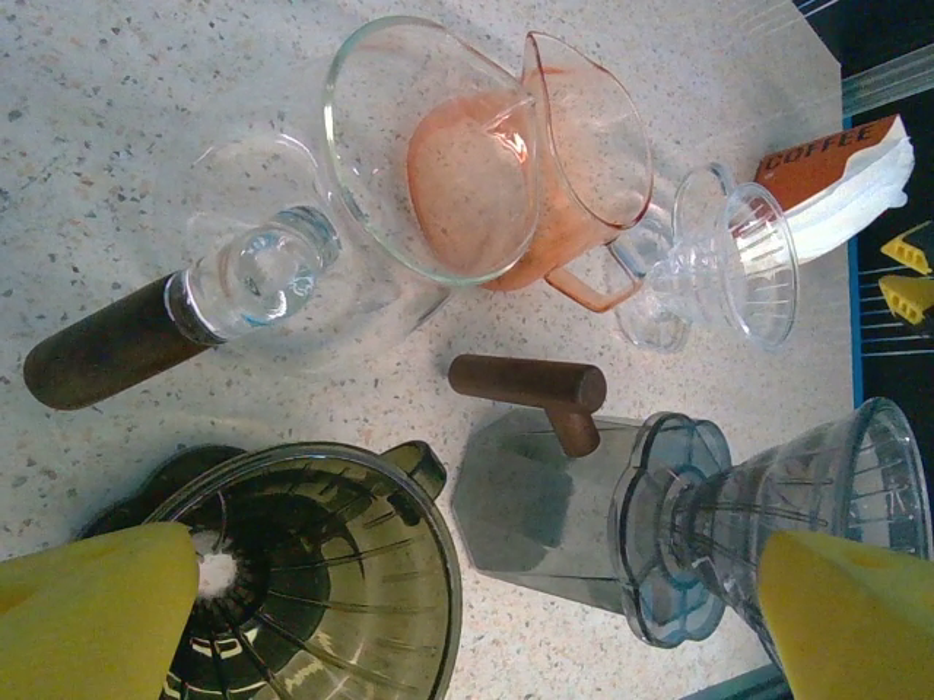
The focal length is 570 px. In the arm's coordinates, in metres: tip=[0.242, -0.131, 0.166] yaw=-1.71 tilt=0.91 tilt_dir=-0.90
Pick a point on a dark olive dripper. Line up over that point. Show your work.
Dark olive dripper: at (314, 569)
Where the gripper would land: (256, 499)
Offset right in the picture ≈ 0.032 m
Offset up in the picture ≈ -0.030 m
Picture right, in the arm's axes = (cos(yaw), sin(yaw)) = (cos(-1.71), sin(-1.71)) = (-0.139, -0.990)
Picture up, in the arm's axes = (-sin(yaw), cos(yaw)) = (0.990, -0.139)
Move = offset right * picture right + offset up * picture up = 0.032 * (-0.139, -0.990) + (-0.030) * (0.990, -0.139) = (-0.034, -0.028) m
Target = tip + move = (0.242, -0.131) + (-0.034, -0.028) = (0.208, -0.159) m
Length of the move = sqrt((-0.034)^2 + (-0.028)^2) = 0.044 m
Already lined up (within 0.02 m)? 0.044 >= 0.02, so no
